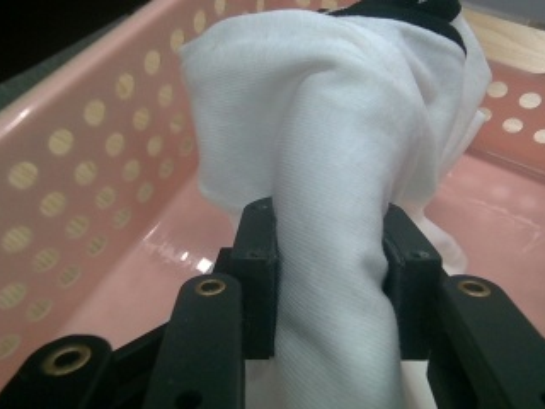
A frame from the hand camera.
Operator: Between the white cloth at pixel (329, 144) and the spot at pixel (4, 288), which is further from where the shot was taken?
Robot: spot at pixel (4, 288)
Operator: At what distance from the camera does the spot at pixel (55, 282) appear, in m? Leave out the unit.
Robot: 0.142
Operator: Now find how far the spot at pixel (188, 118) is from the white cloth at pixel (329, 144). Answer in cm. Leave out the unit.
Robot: 11.3
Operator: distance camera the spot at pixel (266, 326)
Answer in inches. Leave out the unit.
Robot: 2.7
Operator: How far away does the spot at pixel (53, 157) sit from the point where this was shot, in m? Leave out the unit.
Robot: 0.122
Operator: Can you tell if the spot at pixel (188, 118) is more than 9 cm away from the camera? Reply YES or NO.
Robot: YES
